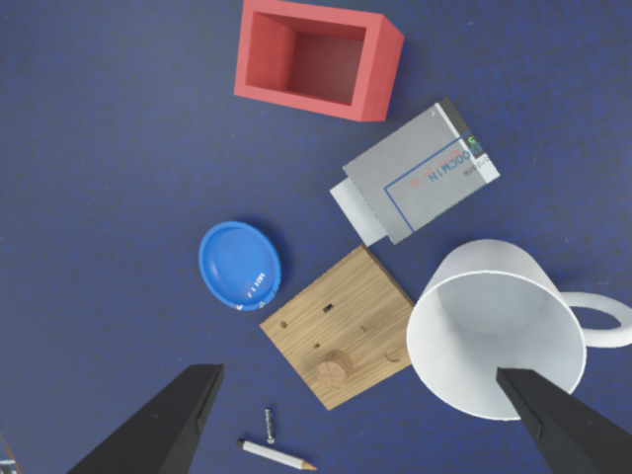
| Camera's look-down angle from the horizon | 63 degrees |
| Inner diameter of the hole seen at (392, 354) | 1.5 cm |
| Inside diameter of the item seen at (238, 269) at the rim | 8.3 cm |
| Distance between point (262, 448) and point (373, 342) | 20.8 cm |
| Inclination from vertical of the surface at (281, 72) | 0 degrees |
